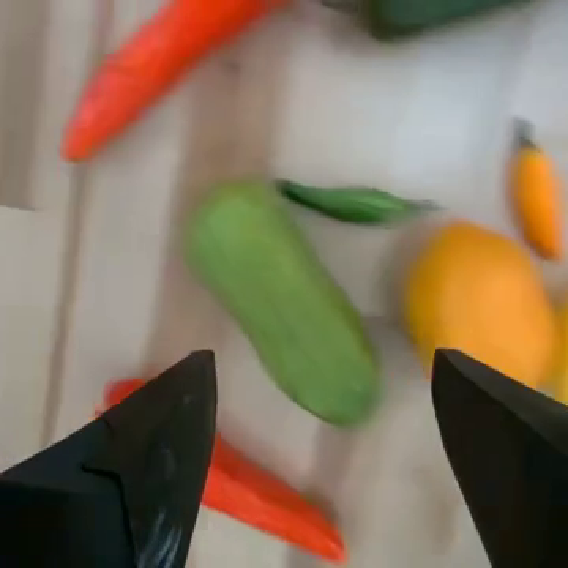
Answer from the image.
What's the spacing between the jaw tips and the light green cucumber?
Answer: The light green cucumber is located 90 mm from the end effector's fingertips.
